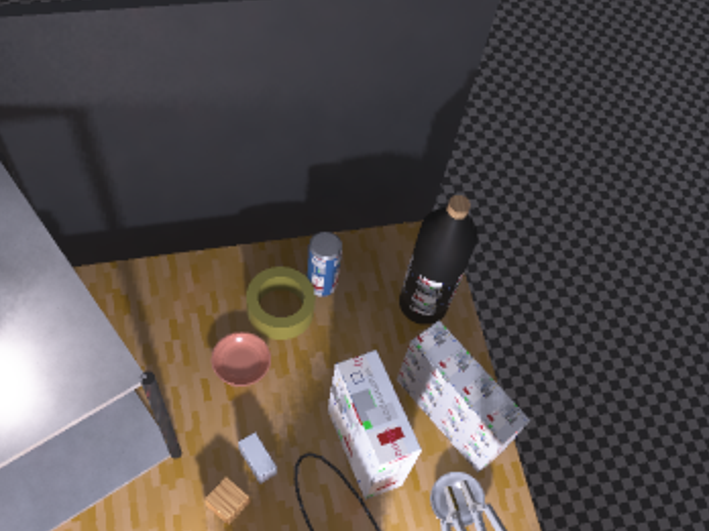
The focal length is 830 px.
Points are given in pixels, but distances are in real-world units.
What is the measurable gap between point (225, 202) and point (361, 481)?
1.831 feet

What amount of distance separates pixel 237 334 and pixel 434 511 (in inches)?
16.88

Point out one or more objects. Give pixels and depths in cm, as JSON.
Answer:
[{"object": "box", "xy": [371, 424], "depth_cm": 112.3}, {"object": "can", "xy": [324, 263], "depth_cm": 133.0}]

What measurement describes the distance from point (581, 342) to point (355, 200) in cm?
105.9

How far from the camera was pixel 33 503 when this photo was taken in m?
1.216

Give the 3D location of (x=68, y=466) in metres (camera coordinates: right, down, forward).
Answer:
(-0.428, 0.304, 1.247)

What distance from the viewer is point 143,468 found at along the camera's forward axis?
1.254 meters

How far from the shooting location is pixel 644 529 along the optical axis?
82.21 inches

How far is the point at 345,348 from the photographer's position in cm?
139.1

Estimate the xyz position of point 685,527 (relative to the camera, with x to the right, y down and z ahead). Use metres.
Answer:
(0.878, 0.694, 2.100)

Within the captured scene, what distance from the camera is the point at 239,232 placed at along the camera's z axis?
159.4cm

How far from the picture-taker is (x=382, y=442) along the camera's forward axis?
1.111m

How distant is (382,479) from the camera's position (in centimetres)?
117.6

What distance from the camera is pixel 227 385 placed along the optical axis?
4.402ft
